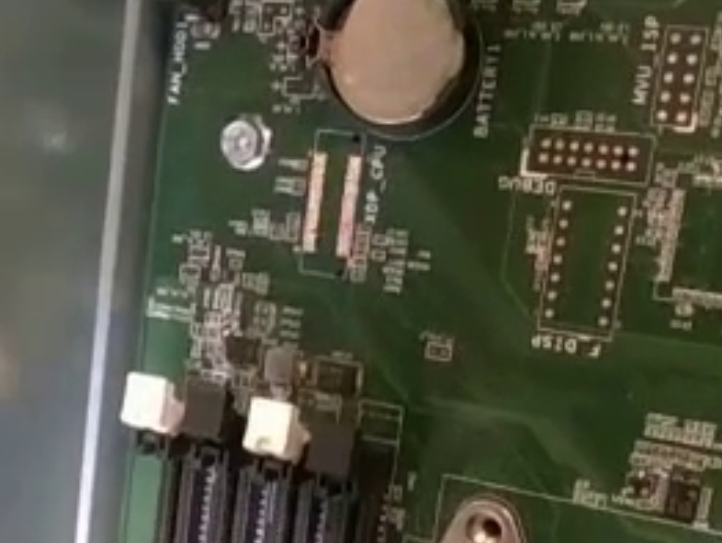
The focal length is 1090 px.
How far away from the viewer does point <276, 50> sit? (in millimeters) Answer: 170 millimeters.
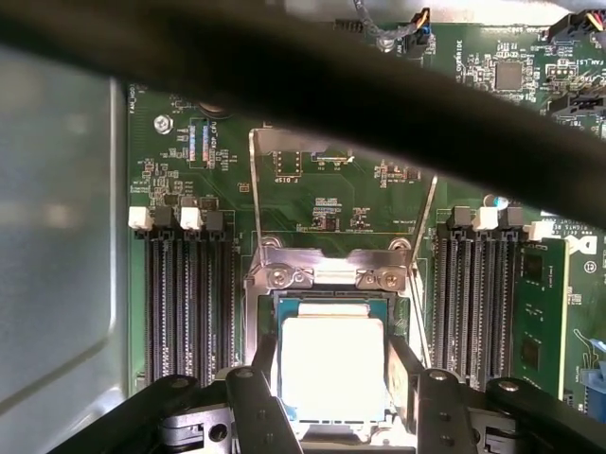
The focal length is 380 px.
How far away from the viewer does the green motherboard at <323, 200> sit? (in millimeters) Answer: 160 millimeters.
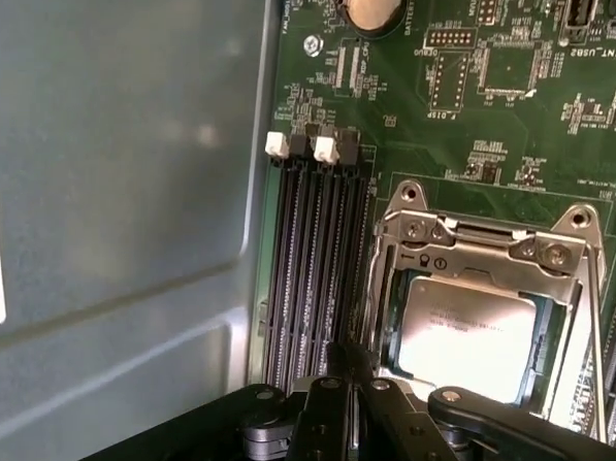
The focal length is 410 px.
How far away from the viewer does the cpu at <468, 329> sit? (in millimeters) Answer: 140 millimeters.
